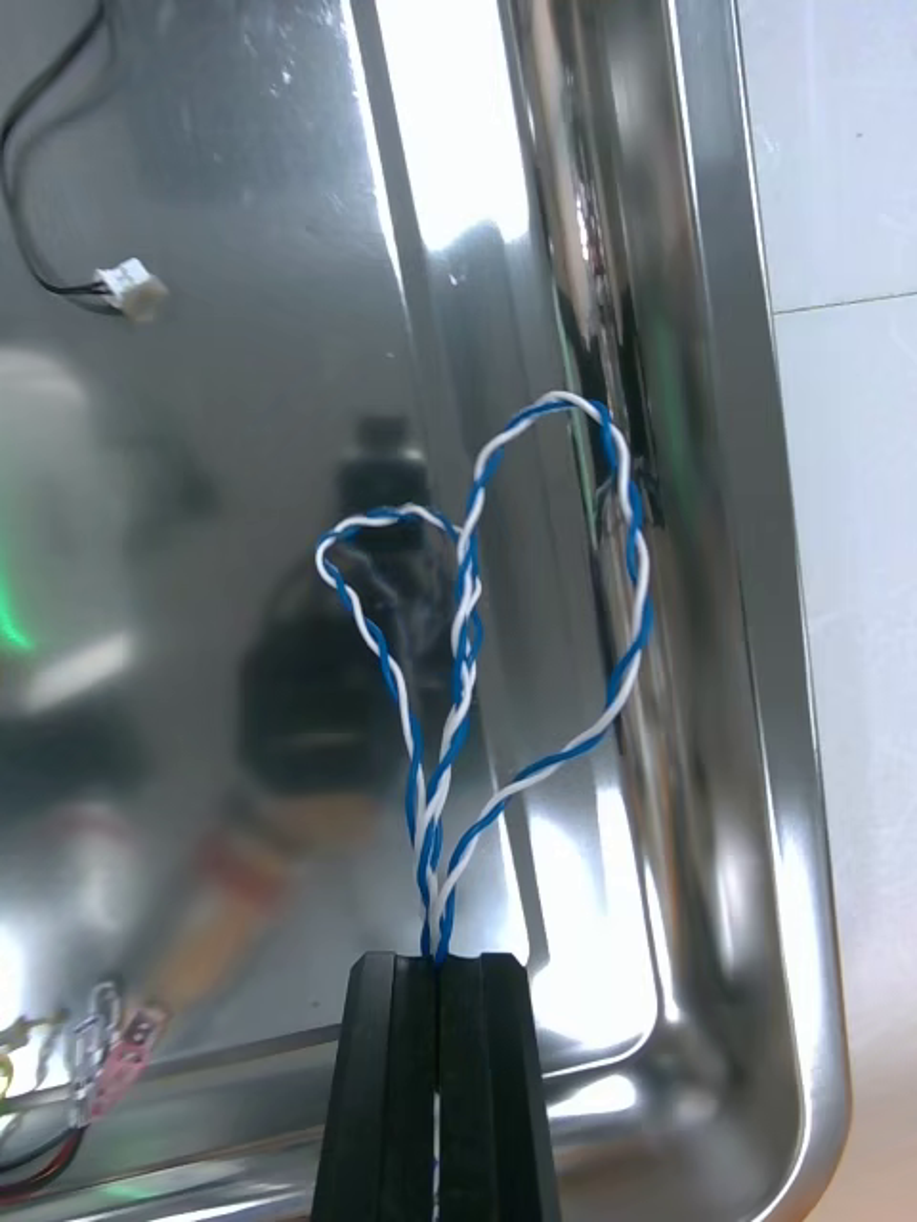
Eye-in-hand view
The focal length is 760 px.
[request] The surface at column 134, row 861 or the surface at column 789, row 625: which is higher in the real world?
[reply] The surface at column 789, row 625.
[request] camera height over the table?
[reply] 15.6 centimeters.
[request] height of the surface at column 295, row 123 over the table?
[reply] 0.0 centimeters.
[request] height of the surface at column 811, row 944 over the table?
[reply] 3.1 centimeters.
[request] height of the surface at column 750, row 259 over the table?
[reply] 2.8 centimeters.
